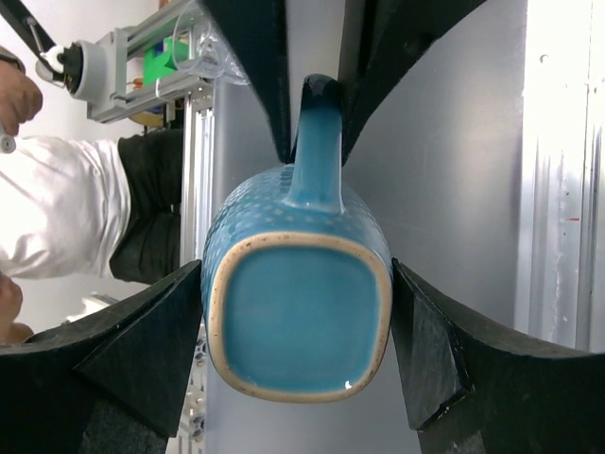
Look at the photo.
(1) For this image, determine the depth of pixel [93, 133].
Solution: approximately 1397 mm
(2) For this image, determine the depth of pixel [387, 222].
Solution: approximately 365 mm
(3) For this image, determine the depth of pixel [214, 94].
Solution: approximately 550 mm
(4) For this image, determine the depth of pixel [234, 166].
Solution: approximately 524 mm
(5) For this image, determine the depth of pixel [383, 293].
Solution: approximately 102 mm
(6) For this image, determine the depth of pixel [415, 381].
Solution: approximately 108 mm
